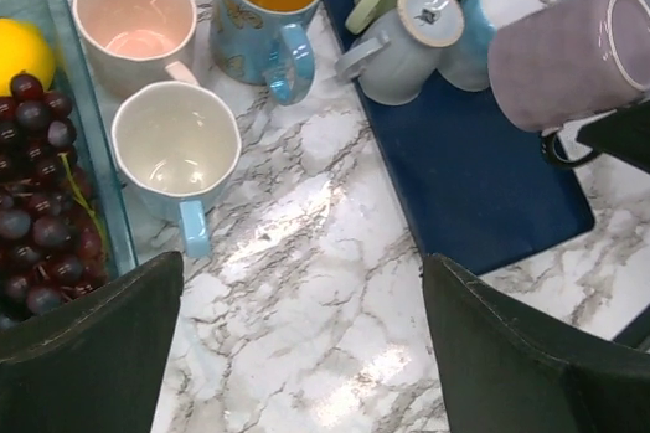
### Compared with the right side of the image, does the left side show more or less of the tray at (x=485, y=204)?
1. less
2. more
1.

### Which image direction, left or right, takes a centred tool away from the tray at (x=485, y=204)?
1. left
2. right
1.

